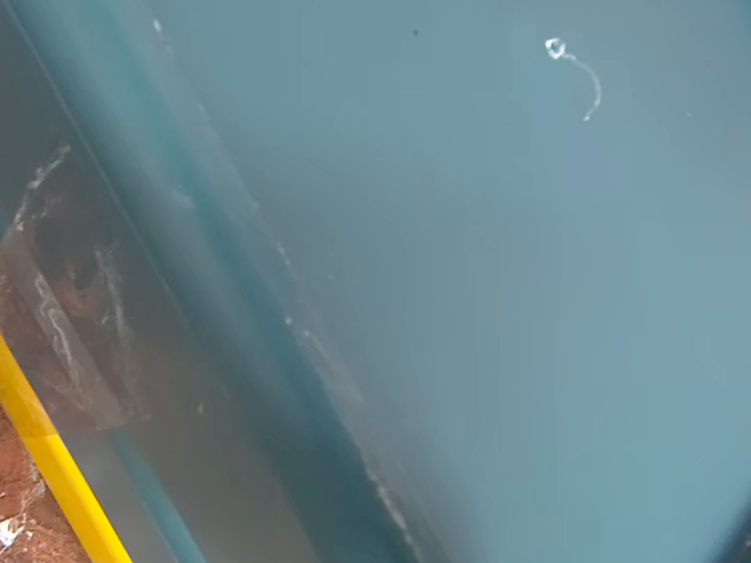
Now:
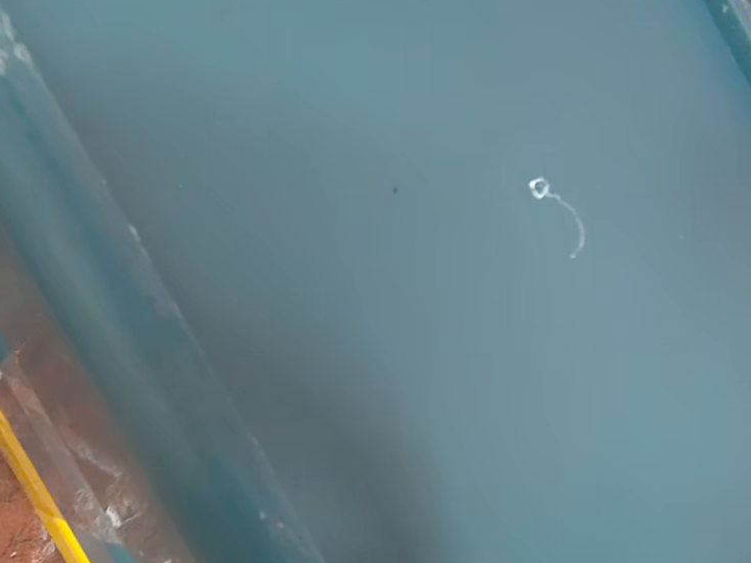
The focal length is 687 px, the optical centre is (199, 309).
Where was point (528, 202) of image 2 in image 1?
[542, 61]
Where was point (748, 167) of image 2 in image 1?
[750, 56]
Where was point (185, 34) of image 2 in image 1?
out of view
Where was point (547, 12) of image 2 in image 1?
out of view
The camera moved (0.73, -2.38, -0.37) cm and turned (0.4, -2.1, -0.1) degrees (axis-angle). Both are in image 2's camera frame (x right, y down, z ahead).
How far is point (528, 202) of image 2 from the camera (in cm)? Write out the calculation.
Match in image 1: (542, 61)
Lens distortion: small, but non-square pixels can throw off triangulation
Depth by eye: about 13.7 cm
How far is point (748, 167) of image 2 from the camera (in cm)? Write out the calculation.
Match in image 1: (750, 56)
Lens distortion: small, but non-square pixels can throw off triangulation
Depth by eye: about 16.5 cm
